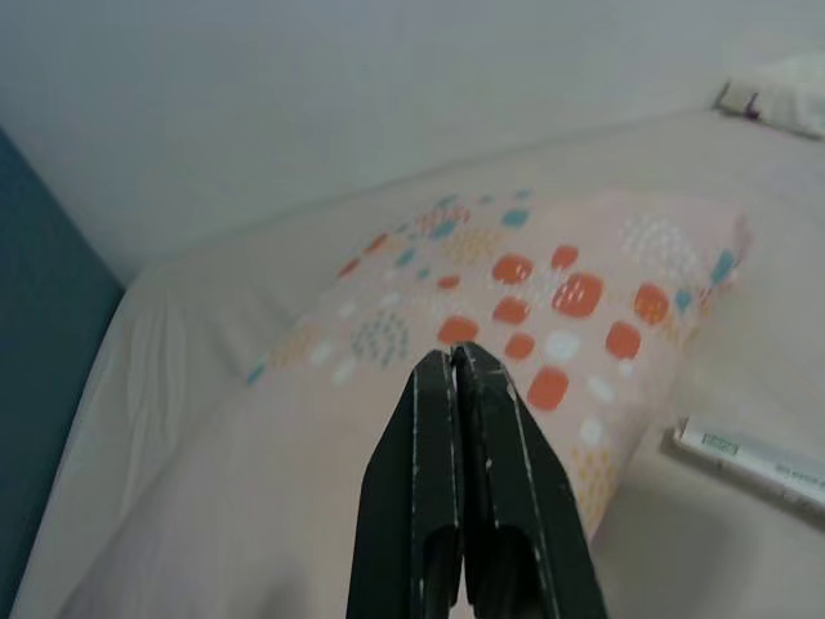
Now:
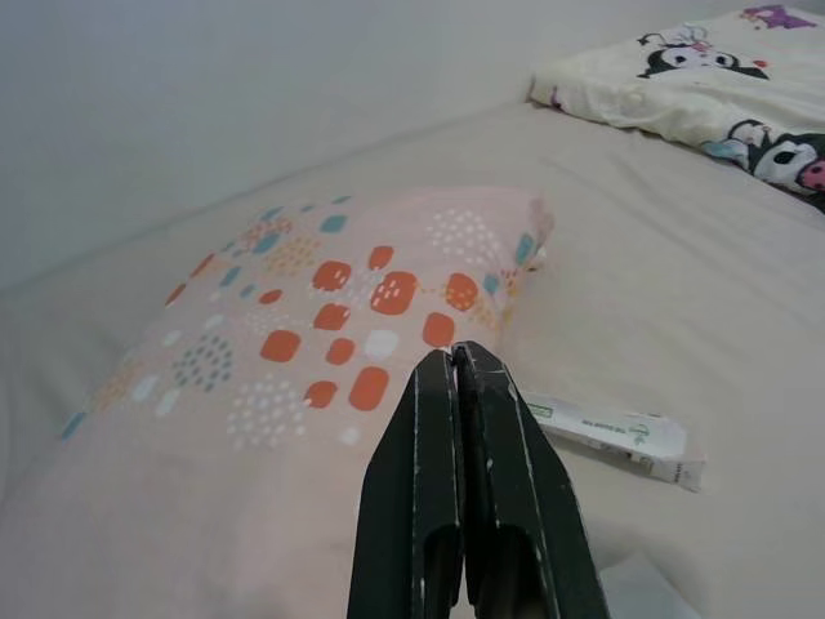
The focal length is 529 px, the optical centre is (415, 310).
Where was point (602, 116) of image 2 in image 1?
[812, 128]
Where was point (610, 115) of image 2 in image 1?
[822, 128]
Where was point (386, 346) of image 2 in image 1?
[567, 348]
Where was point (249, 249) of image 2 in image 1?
[424, 233]
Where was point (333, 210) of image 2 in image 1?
[513, 204]
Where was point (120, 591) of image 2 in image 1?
[295, 539]
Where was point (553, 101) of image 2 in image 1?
[749, 109]
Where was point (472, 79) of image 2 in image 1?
[658, 81]
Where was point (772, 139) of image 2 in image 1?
out of view
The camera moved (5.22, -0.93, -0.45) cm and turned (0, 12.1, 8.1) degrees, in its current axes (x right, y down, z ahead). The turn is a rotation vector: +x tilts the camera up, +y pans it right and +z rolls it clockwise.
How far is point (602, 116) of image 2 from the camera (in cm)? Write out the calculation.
In image 1: (812, 128)
Lens distortion: small
Without the rotation = (812, 128) rotated by (0, -12.1, -8.1) degrees = (635, 108)
Shift in x = 635 - 602 = 33 px
Pixels from centre = 635 - 415 = 220 px
Depth = (focal length · move right - pixels from centre · move ahead) / shift = (529 · 5.22 - 220 · (-0.45)) / 33 = (2761.38 - (-99)) / 33 = 2860.38 / 33 = 86.7 cm
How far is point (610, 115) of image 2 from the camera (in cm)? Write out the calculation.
In image 1: (822, 128)
Lens distortion: small
Without the rotation = (822, 128) rotated by (0, -12.1, -8.1) degrees = (643, 108)
Shift in x = 643 - 610 = 33 px
Pixels from centre = 643 - 415 = 228 px
Depth = (focal length · move right - pixels from centre · move ahead) / shift = (529 · 5.22 - 228 · (-0.45)) / 33 = (2761.38 - (-102.6)) / 33 = 2863.98 / 33 = 86.8 cm
